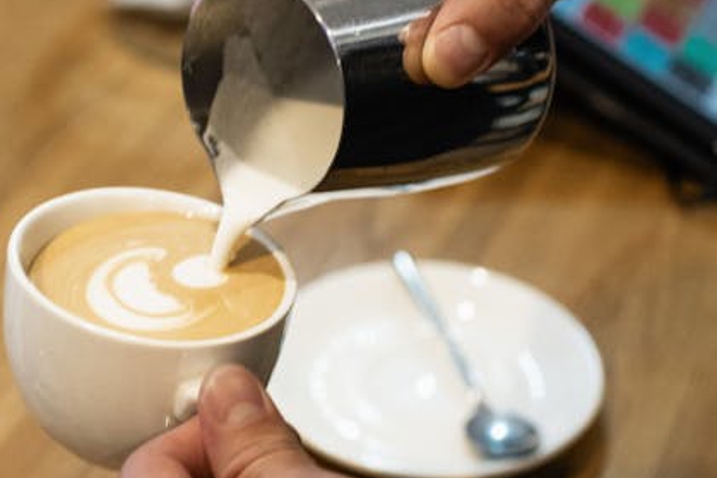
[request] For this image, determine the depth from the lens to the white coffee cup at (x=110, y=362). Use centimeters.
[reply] The distance from the camera to the white coffee cup at (x=110, y=362) is 71.4 centimeters.
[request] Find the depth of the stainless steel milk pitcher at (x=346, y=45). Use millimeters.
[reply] The stainless steel milk pitcher at (x=346, y=45) sits 728 millimeters from the camera.
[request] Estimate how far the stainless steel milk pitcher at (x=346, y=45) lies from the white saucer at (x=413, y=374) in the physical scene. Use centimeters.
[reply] The white saucer at (x=413, y=374) and the stainless steel milk pitcher at (x=346, y=45) sit about 22.6 centimeters from each other.
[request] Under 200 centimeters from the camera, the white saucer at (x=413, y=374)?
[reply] yes
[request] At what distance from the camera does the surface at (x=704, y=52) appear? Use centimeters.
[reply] The camera is separated from the surface at (x=704, y=52) by 104.5 centimeters.
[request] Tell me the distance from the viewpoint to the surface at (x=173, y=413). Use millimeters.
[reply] The distance from the camera to the surface at (x=173, y=413) is 724 millimeters.
